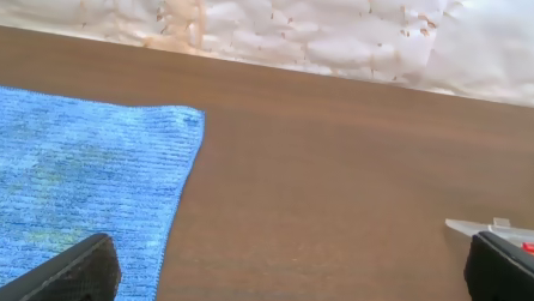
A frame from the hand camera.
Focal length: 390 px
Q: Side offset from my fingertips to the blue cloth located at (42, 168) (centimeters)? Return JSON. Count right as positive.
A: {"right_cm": -22.5}
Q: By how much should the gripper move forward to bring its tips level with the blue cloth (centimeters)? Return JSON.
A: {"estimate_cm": 19.8}
